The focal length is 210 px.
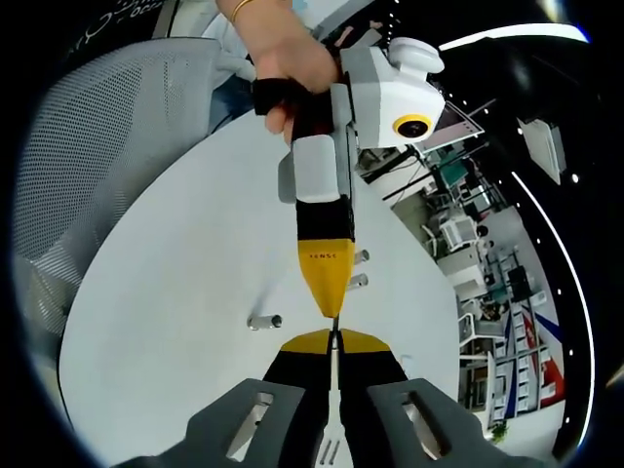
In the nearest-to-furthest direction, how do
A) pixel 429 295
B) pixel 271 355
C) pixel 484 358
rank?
pixel 271 355
pixel 429 295
pixel 484 358

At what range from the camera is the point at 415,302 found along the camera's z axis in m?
0.54

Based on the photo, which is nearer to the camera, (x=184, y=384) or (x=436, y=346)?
(x=184, y=384)

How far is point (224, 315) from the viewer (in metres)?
0.21

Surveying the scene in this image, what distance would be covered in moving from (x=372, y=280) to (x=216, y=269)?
1.039ft

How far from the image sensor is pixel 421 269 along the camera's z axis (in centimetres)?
65.8

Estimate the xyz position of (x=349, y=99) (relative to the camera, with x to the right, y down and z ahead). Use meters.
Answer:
(0.014, -0.082, 0.102)

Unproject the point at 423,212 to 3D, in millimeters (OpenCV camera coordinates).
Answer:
(1971, -529, 3815)

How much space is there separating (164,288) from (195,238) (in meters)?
0.07

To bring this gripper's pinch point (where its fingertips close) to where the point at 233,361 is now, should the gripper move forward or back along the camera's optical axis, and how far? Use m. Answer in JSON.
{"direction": "forward", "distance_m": 0.063}

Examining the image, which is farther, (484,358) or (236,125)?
(484,358)

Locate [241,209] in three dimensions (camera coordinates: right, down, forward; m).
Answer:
(-0.121, -0.042, 0.278)

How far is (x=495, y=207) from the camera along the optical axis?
174.27 inches

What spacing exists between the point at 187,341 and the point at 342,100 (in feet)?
0.82

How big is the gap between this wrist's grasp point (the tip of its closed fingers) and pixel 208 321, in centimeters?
15.2

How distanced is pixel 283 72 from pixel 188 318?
244mm

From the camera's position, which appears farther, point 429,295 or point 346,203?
point 429,295

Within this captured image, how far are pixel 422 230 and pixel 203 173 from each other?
11.758 feet

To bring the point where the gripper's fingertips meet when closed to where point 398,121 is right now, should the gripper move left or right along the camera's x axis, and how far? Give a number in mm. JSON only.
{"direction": "right", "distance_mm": 44}

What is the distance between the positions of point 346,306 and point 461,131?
2.139 ft

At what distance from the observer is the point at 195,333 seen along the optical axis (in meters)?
0.17

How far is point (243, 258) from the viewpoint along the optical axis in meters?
0.25

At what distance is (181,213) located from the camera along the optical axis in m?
0.21

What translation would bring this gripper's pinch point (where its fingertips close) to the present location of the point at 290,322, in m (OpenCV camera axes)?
(-0.052, 0.052, 0.136)

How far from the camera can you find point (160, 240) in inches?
7.15

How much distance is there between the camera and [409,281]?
55.3 cm

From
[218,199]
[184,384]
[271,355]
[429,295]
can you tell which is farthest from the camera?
[429,295]
